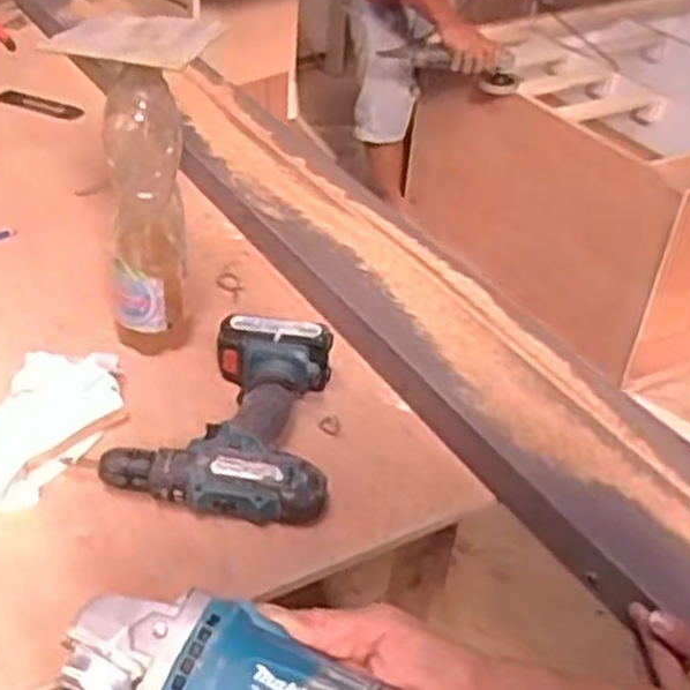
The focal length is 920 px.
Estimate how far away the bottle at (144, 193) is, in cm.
91.6
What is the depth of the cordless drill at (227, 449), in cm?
86.1
